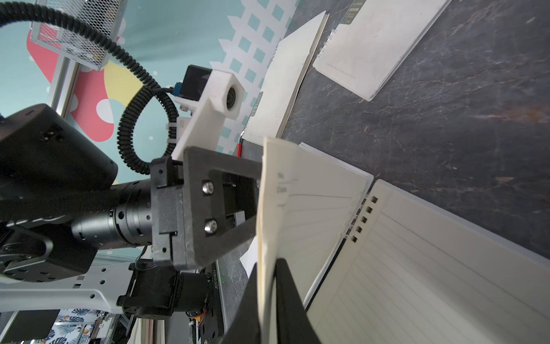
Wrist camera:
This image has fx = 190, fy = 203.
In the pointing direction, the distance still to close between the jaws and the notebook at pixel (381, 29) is 0.222 m.
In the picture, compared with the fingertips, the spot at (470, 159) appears higher.
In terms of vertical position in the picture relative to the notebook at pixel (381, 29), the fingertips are further down.
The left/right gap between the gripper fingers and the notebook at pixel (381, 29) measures 0.134 m to the right.
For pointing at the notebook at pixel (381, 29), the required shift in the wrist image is up.
